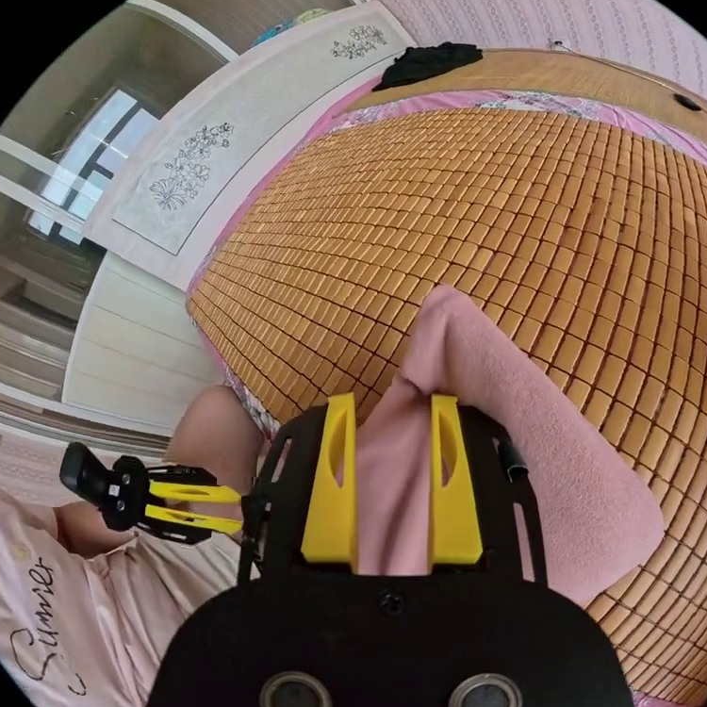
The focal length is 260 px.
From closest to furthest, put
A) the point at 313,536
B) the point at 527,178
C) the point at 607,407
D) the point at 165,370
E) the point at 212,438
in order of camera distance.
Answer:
the point at 313,536, the point at 607,407, the point at 527,178, the point at 212,438, the point at 165,370

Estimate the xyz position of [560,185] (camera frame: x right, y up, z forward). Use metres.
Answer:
(0.286, 0.266, 0.273)

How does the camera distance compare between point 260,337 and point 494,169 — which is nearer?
point 494,169

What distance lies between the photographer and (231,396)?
1.715 ft

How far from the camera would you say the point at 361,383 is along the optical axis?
0.326 meters

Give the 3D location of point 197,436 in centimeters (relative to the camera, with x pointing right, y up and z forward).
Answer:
(-29.8, -14.3, 43.9)

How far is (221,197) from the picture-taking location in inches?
36.57

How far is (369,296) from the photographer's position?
37.1 centimetres

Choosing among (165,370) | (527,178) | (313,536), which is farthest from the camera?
(165,370)

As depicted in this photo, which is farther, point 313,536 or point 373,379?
point 373,379

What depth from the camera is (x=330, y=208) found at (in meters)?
0.543

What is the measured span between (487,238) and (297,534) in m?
0.370

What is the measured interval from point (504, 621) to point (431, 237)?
40.5 cm

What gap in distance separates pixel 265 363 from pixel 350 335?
0.177 m

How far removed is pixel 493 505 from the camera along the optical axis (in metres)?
0.058

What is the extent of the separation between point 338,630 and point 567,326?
0.984 ft

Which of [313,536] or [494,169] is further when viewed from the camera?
[494,169]

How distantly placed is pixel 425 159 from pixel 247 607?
62.3 cm

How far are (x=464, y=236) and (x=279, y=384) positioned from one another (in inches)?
13.69

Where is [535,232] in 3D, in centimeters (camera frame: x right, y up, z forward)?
(22.5, 16.7, 27.3)

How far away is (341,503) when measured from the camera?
0.066 meters

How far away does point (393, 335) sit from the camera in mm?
325

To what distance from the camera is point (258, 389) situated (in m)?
0.441
